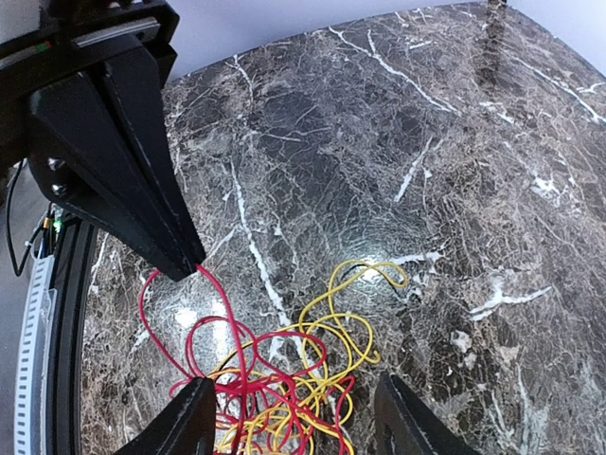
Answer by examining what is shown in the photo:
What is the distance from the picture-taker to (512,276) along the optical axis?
7.86 inches

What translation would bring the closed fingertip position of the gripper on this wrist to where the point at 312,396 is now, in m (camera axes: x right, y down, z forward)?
(0.012, 0.059, 0.101)

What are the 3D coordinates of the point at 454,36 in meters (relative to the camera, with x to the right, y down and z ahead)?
(0.231, -0.276, 0.372)

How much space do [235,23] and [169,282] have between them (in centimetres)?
44.8

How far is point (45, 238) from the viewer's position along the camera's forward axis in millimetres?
362

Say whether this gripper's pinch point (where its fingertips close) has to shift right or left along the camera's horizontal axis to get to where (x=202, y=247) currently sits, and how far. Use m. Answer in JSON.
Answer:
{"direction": "left", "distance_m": 0.033}

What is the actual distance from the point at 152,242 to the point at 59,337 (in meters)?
0.291

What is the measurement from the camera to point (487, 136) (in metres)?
0.269

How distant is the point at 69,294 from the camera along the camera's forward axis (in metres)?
0.301

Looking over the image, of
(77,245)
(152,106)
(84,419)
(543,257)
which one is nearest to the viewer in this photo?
(152,106)

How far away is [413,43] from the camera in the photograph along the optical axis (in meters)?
0.380

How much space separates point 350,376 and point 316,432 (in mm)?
44

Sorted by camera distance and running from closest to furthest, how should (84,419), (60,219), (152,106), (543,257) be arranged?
1. (152,106)
2. (543,257)
3. (84,419)
4. (60,219)

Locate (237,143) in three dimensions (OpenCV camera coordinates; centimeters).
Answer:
(-6.3, -9.4, 34.9)

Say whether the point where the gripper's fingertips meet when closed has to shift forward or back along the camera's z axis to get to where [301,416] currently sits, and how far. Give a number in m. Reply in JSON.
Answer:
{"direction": "forward", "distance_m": 0.094}

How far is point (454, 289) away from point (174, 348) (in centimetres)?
21.9

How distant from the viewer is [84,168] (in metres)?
0.083

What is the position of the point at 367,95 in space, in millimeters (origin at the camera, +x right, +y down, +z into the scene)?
(83, -149, 338)

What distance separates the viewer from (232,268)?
26.5 centimetres

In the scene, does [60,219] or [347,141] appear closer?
[347,141]

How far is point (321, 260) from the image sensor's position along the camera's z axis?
24.9cm

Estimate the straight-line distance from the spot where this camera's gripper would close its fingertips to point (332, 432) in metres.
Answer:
0.117

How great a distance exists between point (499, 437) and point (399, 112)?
30.3 cm

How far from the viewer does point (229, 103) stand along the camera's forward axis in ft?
1.302

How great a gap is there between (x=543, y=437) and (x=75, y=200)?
0.292 meters

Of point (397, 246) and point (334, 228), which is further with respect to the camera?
point (334, 228)

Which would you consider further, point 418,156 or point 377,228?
point 418,156
